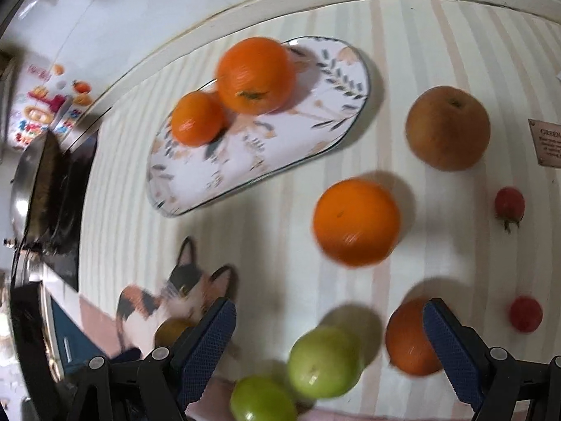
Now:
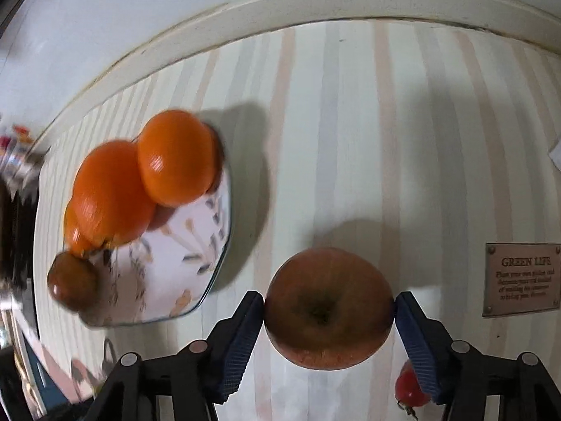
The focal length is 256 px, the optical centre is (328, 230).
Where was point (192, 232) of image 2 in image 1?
[322, 107]
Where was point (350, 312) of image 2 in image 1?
[469, 100]
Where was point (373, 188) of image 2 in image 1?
[452, 83]
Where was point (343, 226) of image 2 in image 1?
hidden
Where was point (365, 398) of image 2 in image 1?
[472, 227]
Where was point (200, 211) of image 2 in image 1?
[329, 94]
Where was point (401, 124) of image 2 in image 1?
[462, 54]
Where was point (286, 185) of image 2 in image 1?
[395, 81]
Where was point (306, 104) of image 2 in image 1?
[398, 41]
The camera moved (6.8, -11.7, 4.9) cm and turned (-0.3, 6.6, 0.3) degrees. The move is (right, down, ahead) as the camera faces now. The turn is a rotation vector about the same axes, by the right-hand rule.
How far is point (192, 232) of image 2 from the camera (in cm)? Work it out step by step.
Match in image 1: (322, 107)
Lens distortion: too large to triangulate
Depth ≈ 16.8 cm
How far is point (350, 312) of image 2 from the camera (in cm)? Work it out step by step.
Match in image 1: (469, 100)
Lens distortion: too large to triangulate
Depth ≈ 9.2 cm
